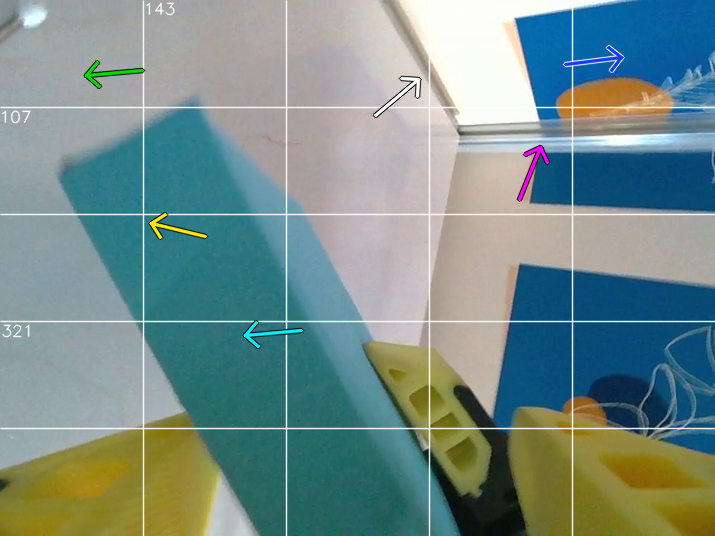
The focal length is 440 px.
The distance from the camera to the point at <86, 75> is 25.1 centimetres.
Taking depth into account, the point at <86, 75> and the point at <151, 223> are 23.6 centimetres apart.
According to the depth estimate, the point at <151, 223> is 7.6 centimetres from the camera.
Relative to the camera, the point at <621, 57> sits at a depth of 57.8 centimetres.
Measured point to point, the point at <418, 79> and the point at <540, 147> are 29.2 centimetres apart.
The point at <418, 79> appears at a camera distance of 62.1 centimetres.
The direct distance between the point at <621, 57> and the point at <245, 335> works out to 68.8 centimetres.
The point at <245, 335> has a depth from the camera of 7.8 centimetres.
